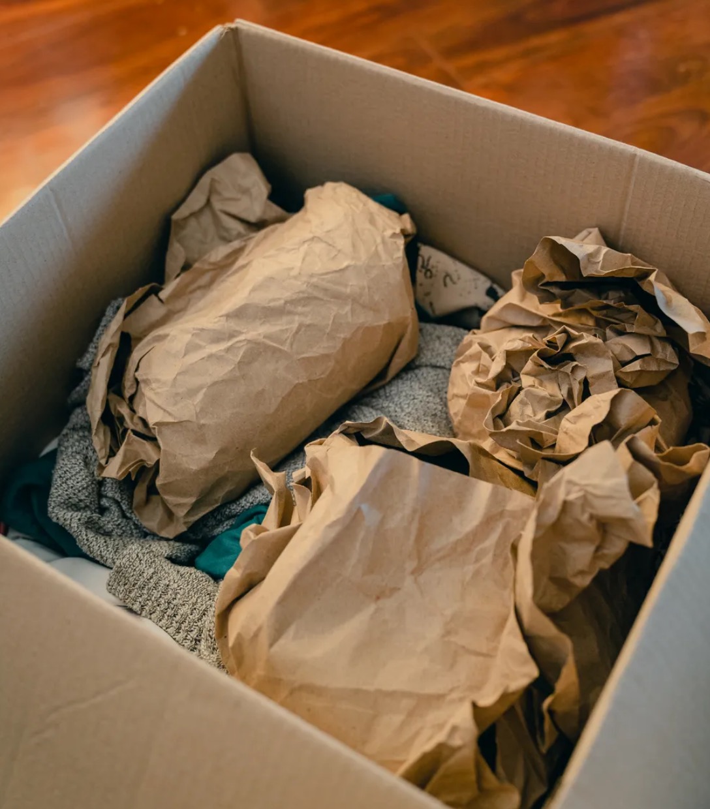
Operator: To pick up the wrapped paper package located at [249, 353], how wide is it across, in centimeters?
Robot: My estimate is 15.2 cm.
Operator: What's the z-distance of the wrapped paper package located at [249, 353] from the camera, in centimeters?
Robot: Estimated at 74.8 cm.
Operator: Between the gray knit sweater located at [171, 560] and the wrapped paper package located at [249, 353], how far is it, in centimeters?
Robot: Around 13.2 cm, point to point.
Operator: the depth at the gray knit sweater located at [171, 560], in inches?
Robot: 29.4 in, roughly.
